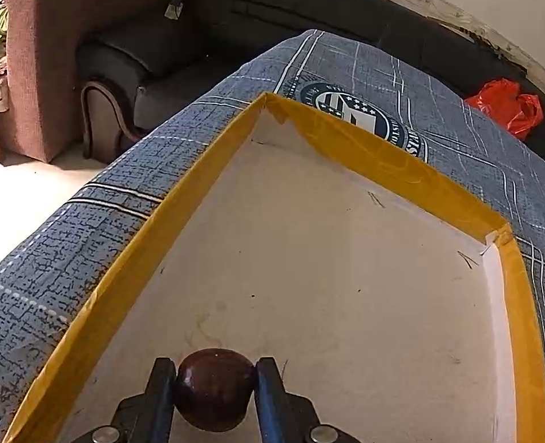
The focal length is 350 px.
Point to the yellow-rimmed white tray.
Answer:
(523, 325)

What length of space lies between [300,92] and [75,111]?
45.55 inches

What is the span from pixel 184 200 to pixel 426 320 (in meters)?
0.157

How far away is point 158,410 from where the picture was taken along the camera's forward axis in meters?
0.079

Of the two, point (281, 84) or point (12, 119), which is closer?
point (281, 84)

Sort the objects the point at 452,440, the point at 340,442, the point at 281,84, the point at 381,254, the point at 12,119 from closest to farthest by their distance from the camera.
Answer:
1. the point at 340,442
2. the point at 452,440
3. the point at 381,254
4. the point at 281,84
5. the point at 12,119

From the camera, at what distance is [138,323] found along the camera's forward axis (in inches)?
5.30

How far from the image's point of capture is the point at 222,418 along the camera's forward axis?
0.098 metres

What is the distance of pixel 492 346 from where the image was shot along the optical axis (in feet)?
0.659

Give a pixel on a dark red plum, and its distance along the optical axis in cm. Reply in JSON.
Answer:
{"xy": [214, 395], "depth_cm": 9.7}

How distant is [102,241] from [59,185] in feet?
4.035

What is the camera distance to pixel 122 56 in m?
0.993

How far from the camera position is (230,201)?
203 mm

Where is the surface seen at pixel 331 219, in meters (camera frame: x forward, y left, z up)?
(0.228, -0.038, 0.002)

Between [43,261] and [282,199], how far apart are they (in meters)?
0.144

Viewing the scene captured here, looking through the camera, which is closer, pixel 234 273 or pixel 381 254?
pixel 234 273

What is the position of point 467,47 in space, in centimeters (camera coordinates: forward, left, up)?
(122.1, -86.4, 77.9)

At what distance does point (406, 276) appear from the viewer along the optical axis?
216 millimetres

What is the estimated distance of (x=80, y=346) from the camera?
0.316 ft
